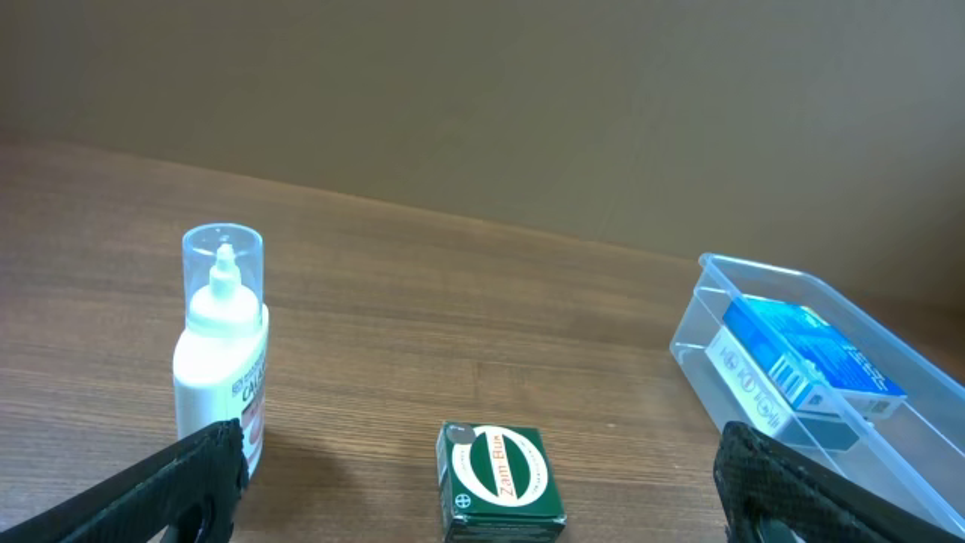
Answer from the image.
Query: If only the right half of the picture were blacked out, would the container at [879, 447] be mostly blacked out too?
Result: Yes.
Query: Which image half, right or left, should the arm drop a lid in so it is on the other side from the spray bottle at [222, 344]?
Result: Right.
